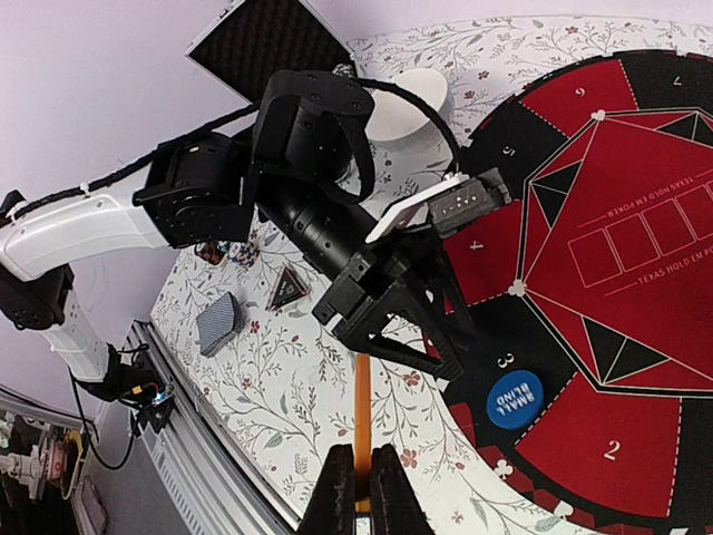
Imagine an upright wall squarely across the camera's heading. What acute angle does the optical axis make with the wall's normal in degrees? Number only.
46
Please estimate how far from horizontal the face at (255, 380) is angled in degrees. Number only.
0
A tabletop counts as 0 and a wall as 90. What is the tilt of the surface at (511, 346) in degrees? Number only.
1
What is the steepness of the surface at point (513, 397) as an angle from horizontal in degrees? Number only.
8
